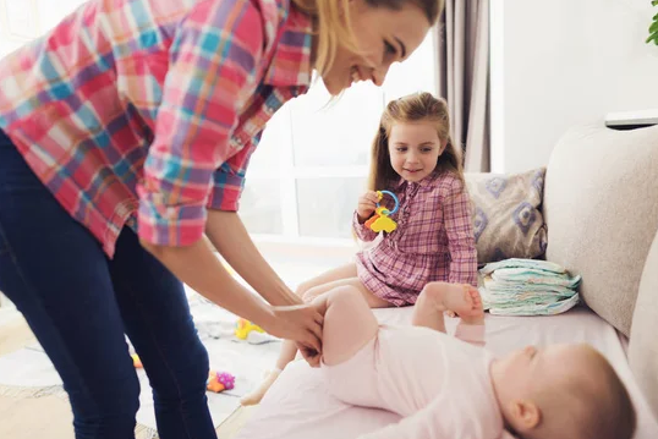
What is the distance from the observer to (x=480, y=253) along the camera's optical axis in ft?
6.05

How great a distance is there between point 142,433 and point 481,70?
2543 millimetres

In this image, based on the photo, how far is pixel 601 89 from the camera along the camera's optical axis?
8.43 ft

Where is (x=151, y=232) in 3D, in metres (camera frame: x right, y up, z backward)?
(-0.23, -0.02, -0.65)

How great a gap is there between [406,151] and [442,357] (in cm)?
91

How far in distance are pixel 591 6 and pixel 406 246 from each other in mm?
1697

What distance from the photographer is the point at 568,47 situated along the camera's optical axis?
2.59 m

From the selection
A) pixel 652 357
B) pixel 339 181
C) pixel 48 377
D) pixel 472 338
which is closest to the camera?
pixel 652 357

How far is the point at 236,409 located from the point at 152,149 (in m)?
1.35

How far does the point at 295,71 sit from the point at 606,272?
39.5 inches

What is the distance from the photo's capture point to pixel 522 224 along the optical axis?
5.93 ft

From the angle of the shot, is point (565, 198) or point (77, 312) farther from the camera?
point (565, 198)

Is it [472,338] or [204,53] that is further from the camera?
[472,338]

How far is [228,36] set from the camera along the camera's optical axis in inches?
24.4

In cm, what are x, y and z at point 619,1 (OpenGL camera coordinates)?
(140, 105, -245)

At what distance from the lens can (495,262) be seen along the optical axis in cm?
179

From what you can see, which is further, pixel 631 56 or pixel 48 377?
pixel 631 56

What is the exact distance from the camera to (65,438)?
164 cm

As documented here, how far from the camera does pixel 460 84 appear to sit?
3.02m

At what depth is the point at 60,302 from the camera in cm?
71

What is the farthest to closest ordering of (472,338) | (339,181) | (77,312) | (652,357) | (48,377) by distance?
(339,181)
(48,377)
(472,338)
(652,357)
(77,312)

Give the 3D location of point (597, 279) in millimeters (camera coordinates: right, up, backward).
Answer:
(708, -158, -1337)

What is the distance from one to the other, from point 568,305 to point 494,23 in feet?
6.46
